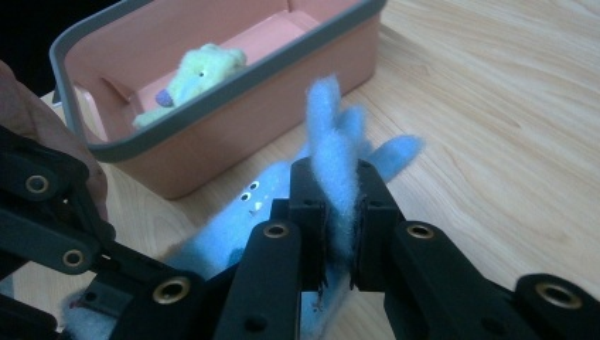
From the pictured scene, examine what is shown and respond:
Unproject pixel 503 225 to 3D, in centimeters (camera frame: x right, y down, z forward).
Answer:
(13.9, 3.8, 20.9)

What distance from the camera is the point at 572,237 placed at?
19.7cm

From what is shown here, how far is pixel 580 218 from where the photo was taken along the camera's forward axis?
202mm

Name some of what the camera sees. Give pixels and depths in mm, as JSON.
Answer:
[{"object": "bin", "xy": [234, 133], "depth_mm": 246}]

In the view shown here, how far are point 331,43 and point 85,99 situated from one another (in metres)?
0.23

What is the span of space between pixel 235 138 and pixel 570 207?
0.25m

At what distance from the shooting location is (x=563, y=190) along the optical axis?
0.702 ft

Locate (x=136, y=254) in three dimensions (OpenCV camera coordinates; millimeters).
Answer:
(-54, 28, 102)

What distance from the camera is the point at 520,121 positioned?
250 millimetres

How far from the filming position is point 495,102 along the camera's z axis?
0.26 m

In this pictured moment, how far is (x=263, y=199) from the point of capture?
0.377 ft

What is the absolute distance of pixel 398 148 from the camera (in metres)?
0.13

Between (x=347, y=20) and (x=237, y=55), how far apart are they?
0.340 ft

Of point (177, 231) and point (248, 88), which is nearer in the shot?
point (248, 88)

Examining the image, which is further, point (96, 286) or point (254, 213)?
point (254, 213)

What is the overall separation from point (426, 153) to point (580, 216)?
0.345ft

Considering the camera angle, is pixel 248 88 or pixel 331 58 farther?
pixel 331 58

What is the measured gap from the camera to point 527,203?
0.21 meters
